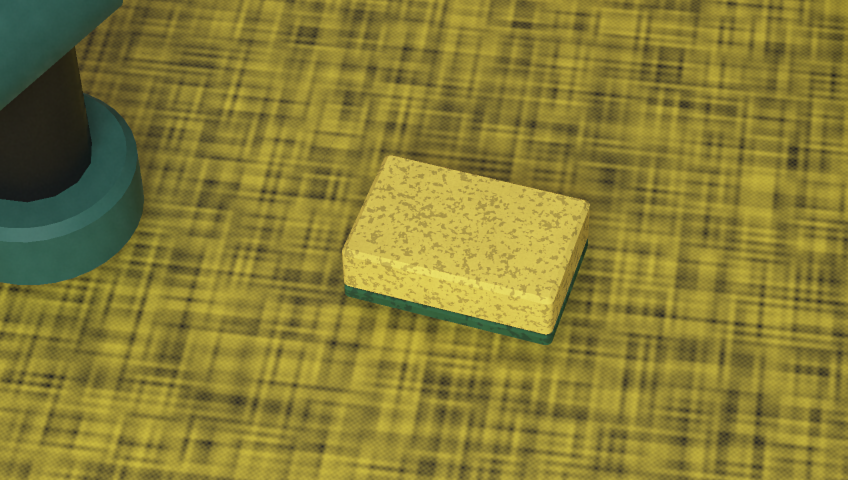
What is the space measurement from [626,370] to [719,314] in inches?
1.89

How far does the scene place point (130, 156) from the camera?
1003mm

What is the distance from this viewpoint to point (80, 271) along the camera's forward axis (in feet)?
3.28

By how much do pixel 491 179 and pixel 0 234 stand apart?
7.85 inches

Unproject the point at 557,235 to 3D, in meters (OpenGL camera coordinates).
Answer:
(0.053, 0.002, -0.977)

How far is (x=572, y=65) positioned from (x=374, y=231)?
150mm

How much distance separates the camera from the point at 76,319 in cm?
99.0

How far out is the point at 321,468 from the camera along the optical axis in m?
0.94

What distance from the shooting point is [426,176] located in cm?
99.9

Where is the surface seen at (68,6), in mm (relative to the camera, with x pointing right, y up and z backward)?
(-134, 88, -919)

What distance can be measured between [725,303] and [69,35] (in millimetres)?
284

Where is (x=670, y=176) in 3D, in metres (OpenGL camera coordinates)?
(0.105, 0.027, -1.035)

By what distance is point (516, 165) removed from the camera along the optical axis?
1041 millimetres

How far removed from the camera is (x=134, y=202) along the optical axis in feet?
3.30

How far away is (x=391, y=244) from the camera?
976 millimetres

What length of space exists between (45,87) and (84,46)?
0.15 metres

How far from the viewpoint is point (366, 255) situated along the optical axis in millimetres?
973

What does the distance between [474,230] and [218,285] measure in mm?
109

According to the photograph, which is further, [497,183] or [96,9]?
[497,183]

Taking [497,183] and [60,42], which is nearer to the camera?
[60,42]
